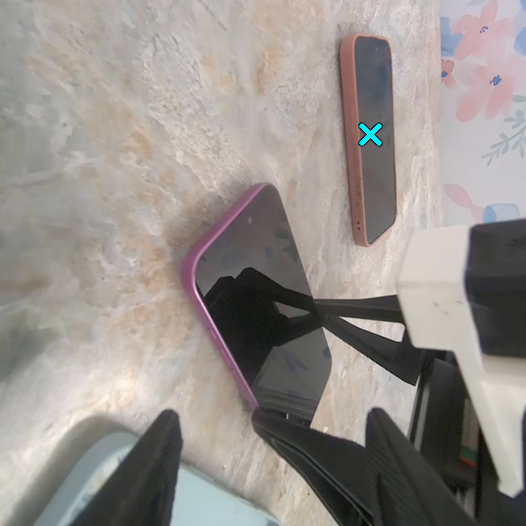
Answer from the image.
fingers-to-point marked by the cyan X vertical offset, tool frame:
Up by 3.6cm.
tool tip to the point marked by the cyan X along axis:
20.2cm.
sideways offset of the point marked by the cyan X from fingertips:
Right by 7.9cm.
